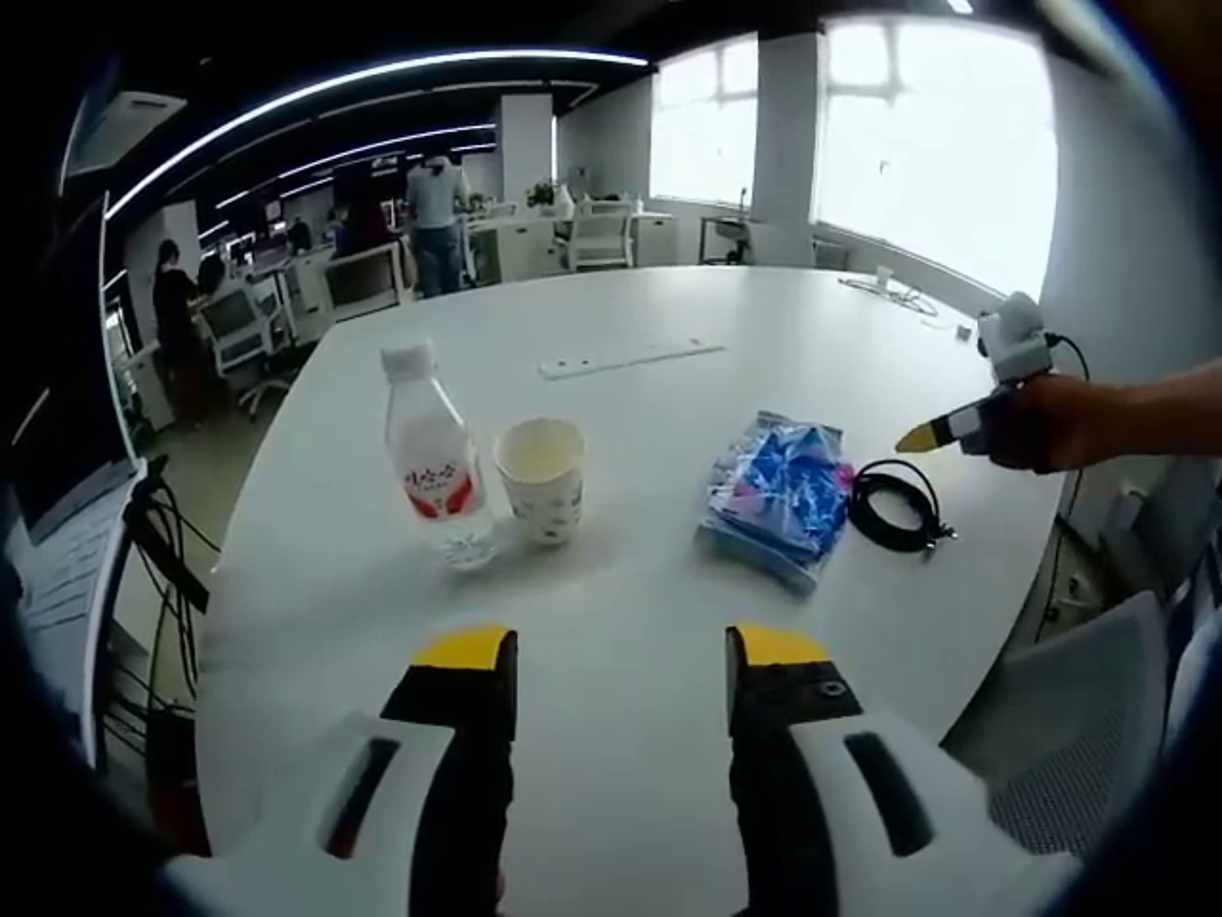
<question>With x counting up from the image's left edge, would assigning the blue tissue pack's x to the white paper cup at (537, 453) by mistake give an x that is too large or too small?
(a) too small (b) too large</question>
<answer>(b)</answer>
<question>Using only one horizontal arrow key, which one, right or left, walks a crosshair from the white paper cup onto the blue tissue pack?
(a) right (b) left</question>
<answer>(a)</answer>
